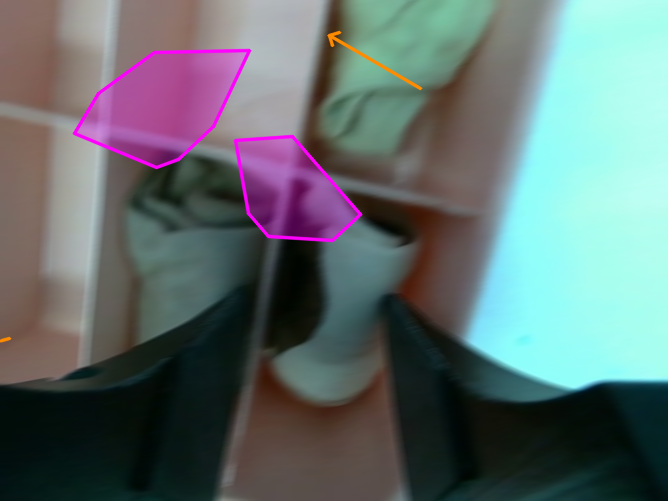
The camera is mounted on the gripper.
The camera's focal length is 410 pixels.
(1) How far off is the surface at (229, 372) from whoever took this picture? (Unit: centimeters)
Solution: Approximately 12.1 cm.
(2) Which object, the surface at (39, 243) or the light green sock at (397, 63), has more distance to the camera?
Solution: The surface at (39, 243), it's more distant.
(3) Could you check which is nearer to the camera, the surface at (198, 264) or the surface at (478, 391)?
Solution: The surface at (478, 391), by the look of it.
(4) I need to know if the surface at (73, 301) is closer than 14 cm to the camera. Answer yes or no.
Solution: no
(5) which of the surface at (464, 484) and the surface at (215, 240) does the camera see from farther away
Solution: The surface at (215, 240) sits farther back.
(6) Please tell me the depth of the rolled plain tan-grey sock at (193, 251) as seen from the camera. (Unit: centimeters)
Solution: About 14.0 cm from the camera.
